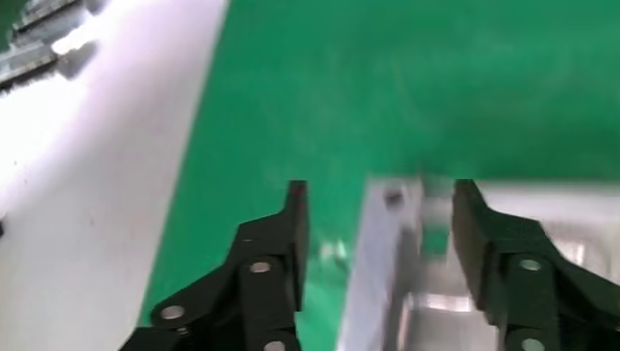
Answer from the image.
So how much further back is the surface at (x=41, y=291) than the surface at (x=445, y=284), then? by 22.7 centimeters
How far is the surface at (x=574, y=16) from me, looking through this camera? It's about 25.3 centimeters away.
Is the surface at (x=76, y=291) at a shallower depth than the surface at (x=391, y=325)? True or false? false
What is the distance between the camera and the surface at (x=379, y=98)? Somewhere near 29.3 centimeters.
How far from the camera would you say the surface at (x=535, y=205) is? Around 23.0 centimeters.
